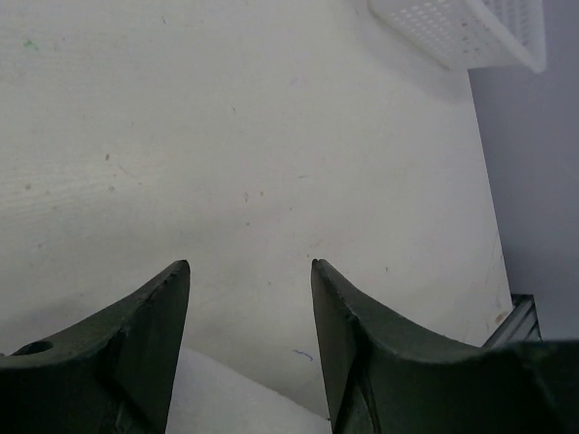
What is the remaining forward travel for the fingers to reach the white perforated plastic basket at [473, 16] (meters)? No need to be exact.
0.29 m
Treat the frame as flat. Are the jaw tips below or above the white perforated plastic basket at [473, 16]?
below
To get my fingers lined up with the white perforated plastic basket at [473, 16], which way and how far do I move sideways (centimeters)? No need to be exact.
20 cm to the right
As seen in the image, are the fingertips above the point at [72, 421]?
yes
